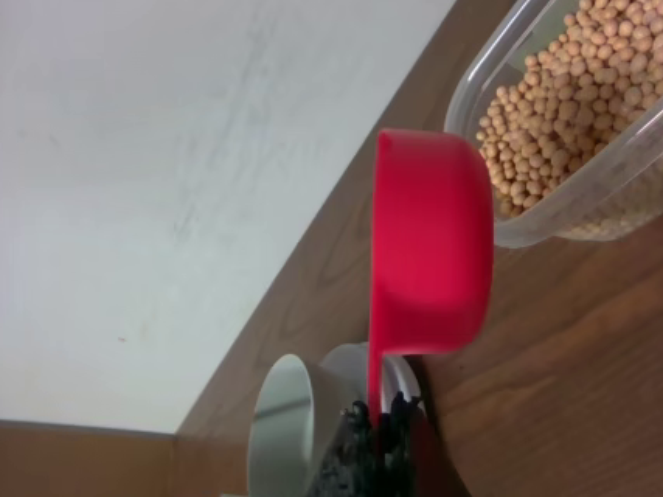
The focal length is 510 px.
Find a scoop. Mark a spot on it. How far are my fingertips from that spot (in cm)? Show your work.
Where the fingertips would meet: at (366, 455), depth ≈ 9.5 cm
Scoop: at (432, 208), depth ≈ 10.0 cm
Ahead = object depth − fingertip depth = 10.0 − 9.5 = 0.5 cm
Right of the fingertips ≈ 1.3 cm
Down from the fingertips ≈ -4.7 cm
Total distance = √(ahead² + right² + down²) = √(0.5² + 1.3² + (-4.7)²) = 4.9 cm
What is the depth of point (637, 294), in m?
0.234
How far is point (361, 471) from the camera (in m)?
0.075
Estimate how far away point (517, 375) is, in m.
0.286
